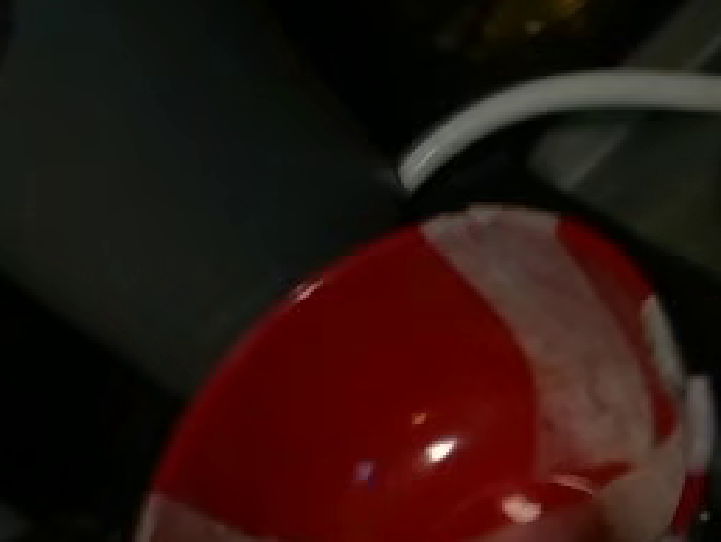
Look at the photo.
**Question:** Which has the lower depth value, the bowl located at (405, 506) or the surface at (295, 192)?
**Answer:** Checking the bowl located at (405, 506) against the surface at (295, 192), the one with less depth is the bowl located at (405, 506).

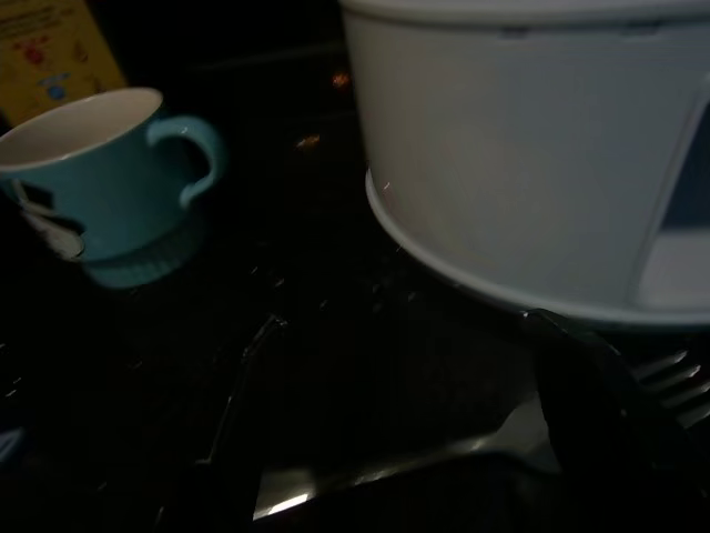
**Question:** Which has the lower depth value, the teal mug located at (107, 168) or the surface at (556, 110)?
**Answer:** Checking the teal mug located at (107, 168) against the surface at (556, 110), the one with less depth is the surface at (556, 110).

